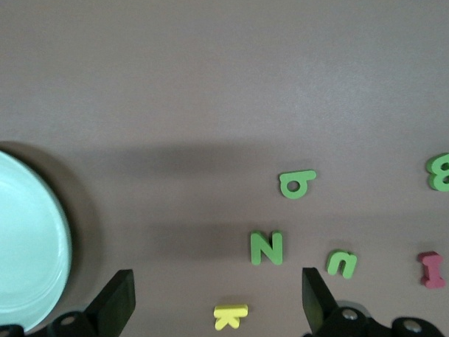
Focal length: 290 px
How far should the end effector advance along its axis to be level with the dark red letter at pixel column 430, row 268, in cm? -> 8.7 cm.
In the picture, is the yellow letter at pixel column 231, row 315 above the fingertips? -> No.
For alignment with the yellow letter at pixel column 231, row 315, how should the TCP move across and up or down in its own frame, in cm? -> Right by 0.6 cm and down by 9.5 cm.
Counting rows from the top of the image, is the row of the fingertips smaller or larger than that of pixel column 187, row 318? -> Smaller.
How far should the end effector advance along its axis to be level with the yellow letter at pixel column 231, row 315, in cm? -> 10.1 cm.
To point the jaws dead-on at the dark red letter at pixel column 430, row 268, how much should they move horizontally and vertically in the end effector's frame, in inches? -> Right by 7.4 in and down by 1.6 in.
